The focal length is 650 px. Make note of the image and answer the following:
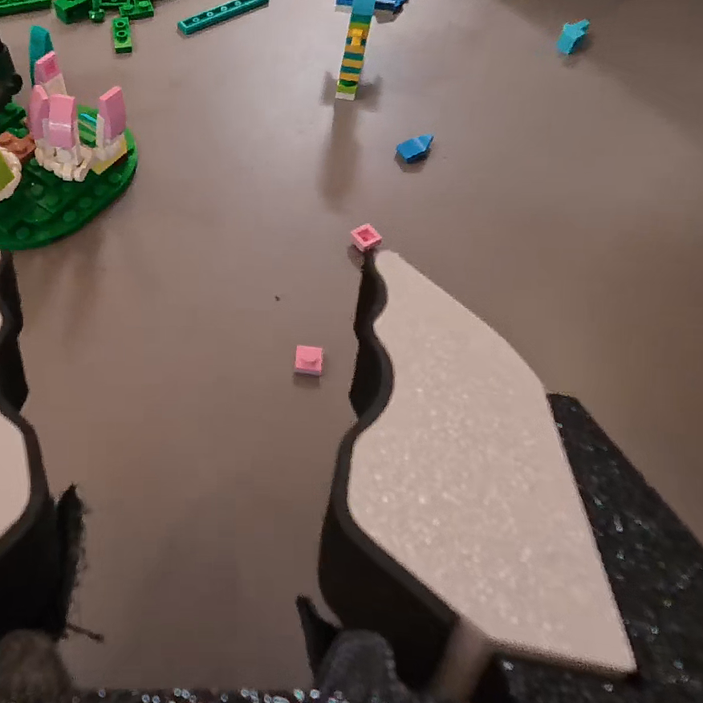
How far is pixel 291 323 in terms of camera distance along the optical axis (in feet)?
0.696

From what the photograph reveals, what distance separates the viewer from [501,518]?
0.081 m

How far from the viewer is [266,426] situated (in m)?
0.192

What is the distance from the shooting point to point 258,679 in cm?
15.9

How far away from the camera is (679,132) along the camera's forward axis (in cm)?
29.0

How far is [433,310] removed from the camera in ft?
0.373
